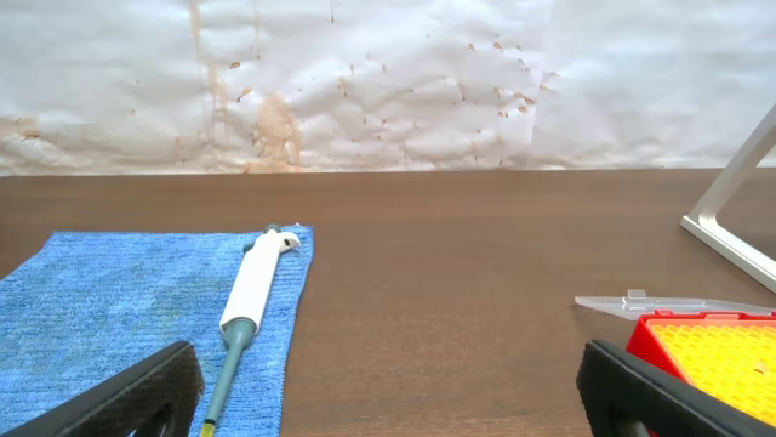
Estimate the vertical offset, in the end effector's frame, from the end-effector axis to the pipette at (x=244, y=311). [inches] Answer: Down 5.2 inches.
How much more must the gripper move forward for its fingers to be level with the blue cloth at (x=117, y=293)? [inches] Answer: Approximately 8.2 inches.
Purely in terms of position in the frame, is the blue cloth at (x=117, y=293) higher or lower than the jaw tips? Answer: Higher.
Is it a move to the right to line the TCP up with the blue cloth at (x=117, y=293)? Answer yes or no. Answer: No.
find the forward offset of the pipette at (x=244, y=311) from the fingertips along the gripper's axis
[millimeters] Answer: Approximately 172 millimeters.
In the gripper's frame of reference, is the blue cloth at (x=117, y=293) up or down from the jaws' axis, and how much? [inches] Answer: Down 5.9 inches.
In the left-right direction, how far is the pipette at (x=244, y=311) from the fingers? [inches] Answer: Left 4.7 inches.
